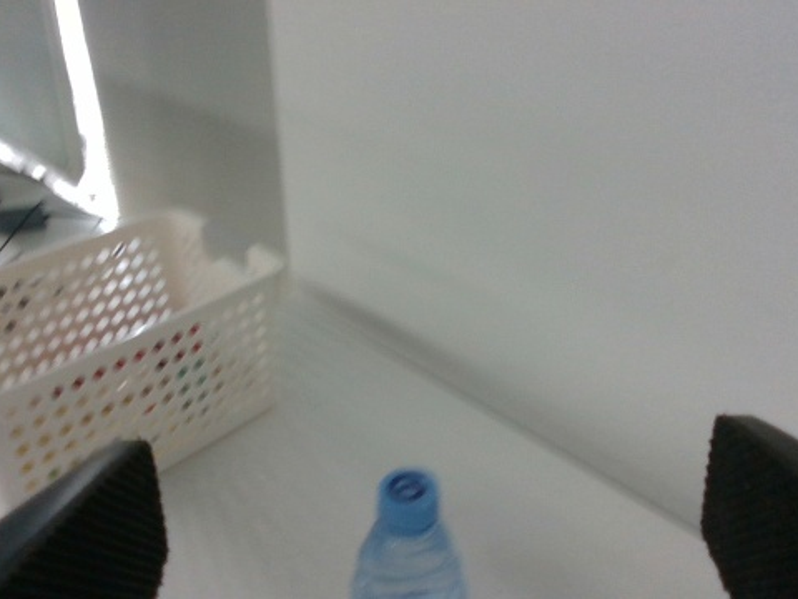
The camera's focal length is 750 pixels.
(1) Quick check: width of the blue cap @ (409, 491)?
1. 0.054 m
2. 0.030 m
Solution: 2. 0.030 m
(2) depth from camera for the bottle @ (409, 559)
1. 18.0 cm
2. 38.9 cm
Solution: 2. 38.9 cm
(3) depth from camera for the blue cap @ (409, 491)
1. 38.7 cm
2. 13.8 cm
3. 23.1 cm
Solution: 1. 38.7 cm
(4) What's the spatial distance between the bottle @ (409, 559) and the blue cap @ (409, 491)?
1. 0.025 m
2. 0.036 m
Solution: 2. 0.036 m
